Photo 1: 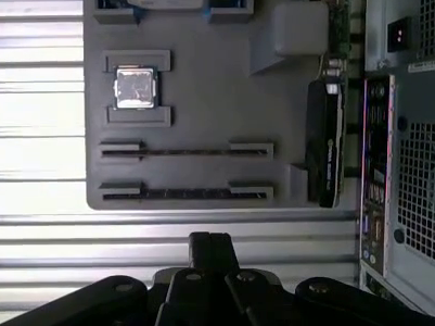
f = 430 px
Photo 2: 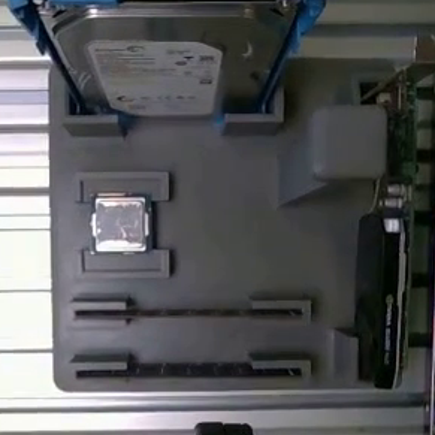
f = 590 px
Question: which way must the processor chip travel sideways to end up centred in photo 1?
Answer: right

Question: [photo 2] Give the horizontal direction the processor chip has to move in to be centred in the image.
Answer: right

